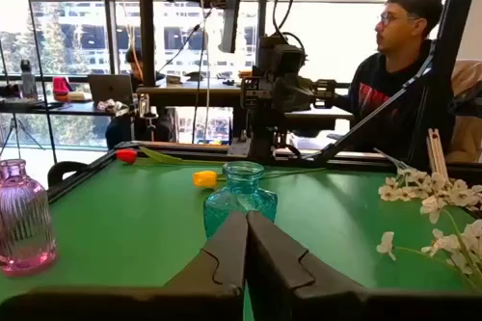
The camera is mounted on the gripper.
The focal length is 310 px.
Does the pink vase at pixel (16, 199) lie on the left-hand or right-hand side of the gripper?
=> left
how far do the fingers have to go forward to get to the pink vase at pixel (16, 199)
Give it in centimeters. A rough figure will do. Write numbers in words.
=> twenty-one centimetres
